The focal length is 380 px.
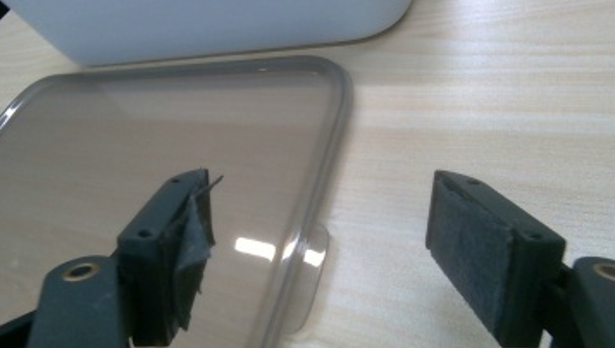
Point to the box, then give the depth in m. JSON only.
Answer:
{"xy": [221, 6], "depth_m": 0.213}

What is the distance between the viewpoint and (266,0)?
201 millimetres

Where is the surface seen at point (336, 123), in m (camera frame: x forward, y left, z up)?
(0.189, -0.014, 0.026)

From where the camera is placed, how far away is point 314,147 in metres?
0.186

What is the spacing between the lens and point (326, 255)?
0.509 feet

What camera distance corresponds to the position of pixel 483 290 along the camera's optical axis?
8.1 cm

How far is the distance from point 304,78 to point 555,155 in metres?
0.127

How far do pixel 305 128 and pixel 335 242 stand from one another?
0.214 feet

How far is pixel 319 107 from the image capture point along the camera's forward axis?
0.652ft

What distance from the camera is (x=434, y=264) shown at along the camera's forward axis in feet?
0.460

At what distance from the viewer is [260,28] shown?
22.1cm

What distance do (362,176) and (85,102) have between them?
237 millimetres

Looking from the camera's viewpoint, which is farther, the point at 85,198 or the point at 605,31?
the point at 85,198

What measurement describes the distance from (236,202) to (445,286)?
100 millimetres

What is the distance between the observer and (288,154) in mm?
189

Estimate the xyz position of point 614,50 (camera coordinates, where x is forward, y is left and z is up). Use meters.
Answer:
(0.162, -0.127, 0.051)

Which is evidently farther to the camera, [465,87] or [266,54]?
[266,54]

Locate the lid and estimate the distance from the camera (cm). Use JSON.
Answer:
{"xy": [154, 150], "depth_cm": 22.5}

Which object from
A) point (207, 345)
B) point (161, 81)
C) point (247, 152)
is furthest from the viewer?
point (161, 81)
